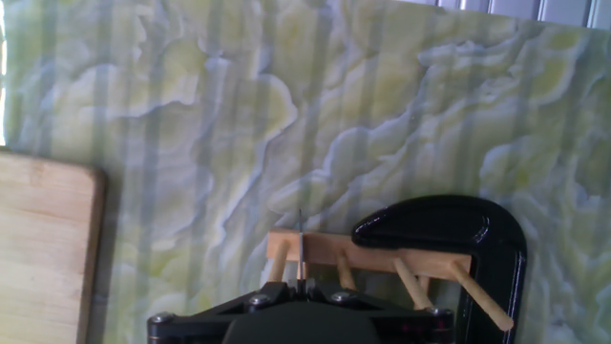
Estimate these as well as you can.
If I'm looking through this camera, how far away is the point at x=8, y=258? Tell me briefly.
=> The estimated depth of the point at x=8, y=258 from the camera is 32.2cm.
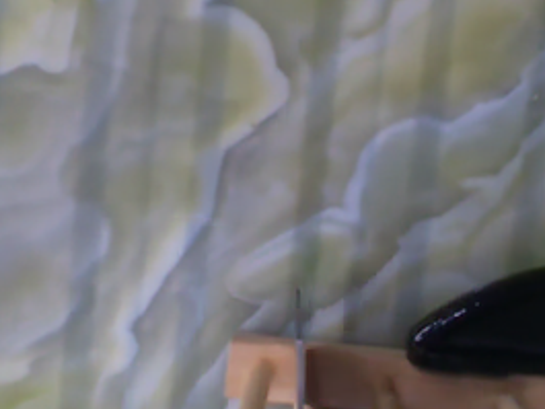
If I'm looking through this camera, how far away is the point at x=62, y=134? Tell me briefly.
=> The estimated depth of the point at x=62, y=134 from the camera is 33.7cm.
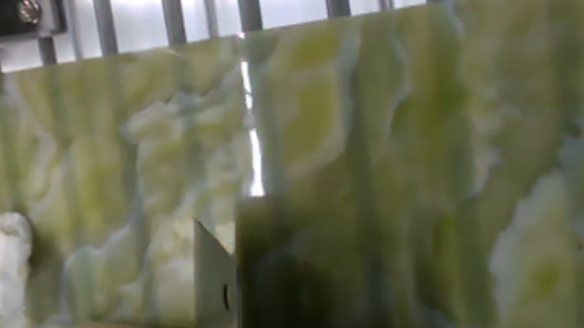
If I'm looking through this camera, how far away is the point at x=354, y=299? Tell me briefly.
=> The estimated depth of the point at x=354, y=299 from the camera is 31.0cm.
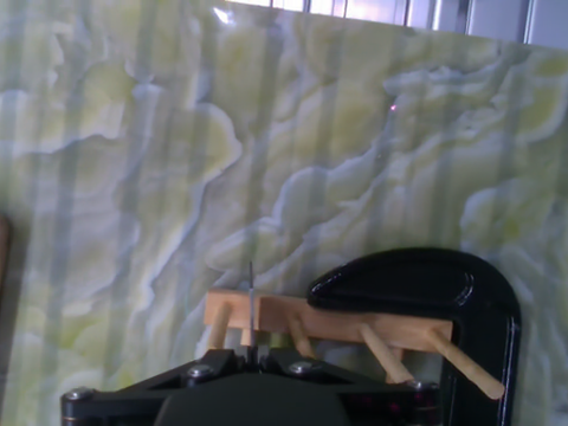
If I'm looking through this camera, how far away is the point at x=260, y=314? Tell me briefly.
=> The estimated depth of the point at x=260, y=314 from the camera is 33.6cm.
